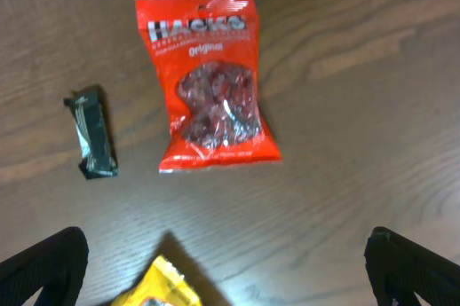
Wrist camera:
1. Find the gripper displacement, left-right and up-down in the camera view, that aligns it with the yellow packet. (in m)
0.057 m left; 0.159 m down.
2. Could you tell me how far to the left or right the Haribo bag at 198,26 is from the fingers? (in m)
0.025 m left.
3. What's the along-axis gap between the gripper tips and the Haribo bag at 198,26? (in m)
0.205 m.
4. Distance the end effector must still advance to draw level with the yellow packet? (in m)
0.112 m.
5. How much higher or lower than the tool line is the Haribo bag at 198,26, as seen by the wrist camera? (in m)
0.061 m up.
